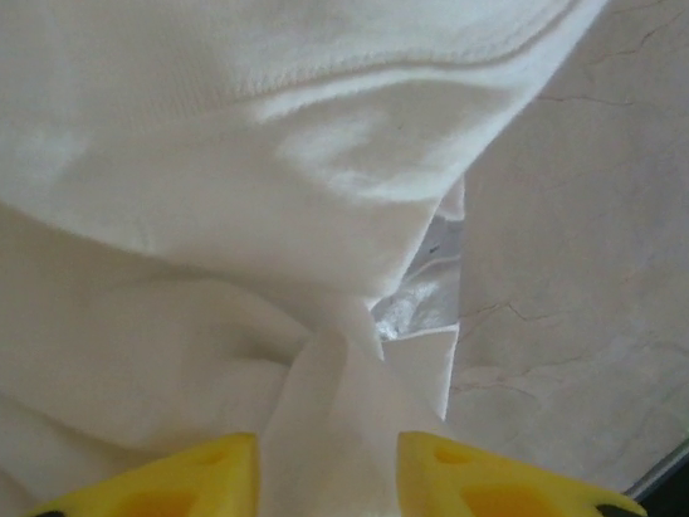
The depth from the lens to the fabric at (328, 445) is 0.097m.
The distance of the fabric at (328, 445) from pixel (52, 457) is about 0.076m.
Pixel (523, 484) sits 0.070m from the camera.
